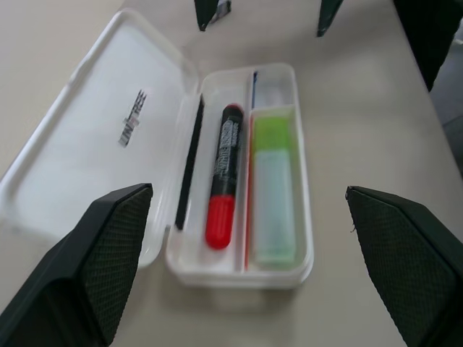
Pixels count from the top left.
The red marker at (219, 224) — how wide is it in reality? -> 1.7 centimetres.
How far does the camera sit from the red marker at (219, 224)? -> 18.6 centimetres.
